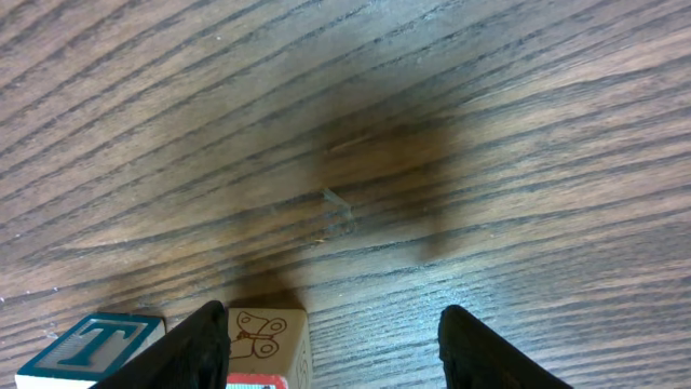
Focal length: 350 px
> i need the depth for the spot at <249, 200>
No need to be exact.
approx. 113 mm
> Find which of the spot at <393, 285> and the spot at <568, 67> lies farther from the camera.
the spot at <393, 285>
> I need to know: is the spot at <285, 19> nearer the camera than the spot at <18, 214> is?
yes
> What distance is the butterfly-faced cube located at <263, 333> from the camera at? No need to be exact.
approx. 112 mm
> Along the viewing direction, how far away is the spot at <655, 231>? No need to be exact.
approx. 104 mm
> Compute the norm of the vector from the spot at <285, 19> to the butterfly-faced cube located at <263, 333>. No need to be exact.
approx. 95 mm
